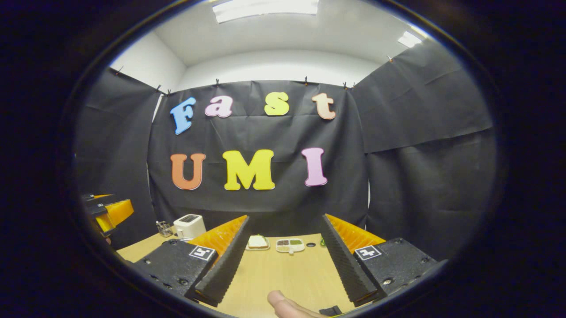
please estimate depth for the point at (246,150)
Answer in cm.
About 99.9 cm

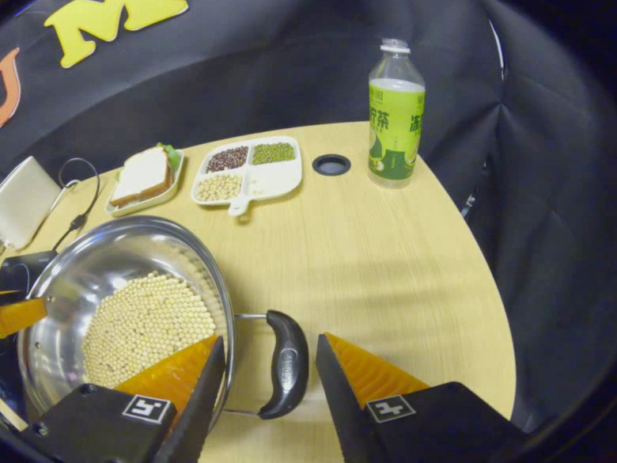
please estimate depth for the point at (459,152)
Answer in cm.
About 66.0 cm

